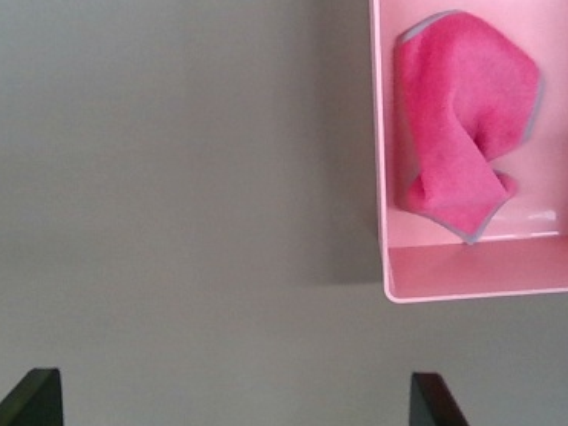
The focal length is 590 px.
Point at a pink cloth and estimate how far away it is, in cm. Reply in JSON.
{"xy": [466, 80], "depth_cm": 54.4}
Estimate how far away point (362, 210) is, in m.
0.61
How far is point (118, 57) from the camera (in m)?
0.57
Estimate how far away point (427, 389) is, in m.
0.14
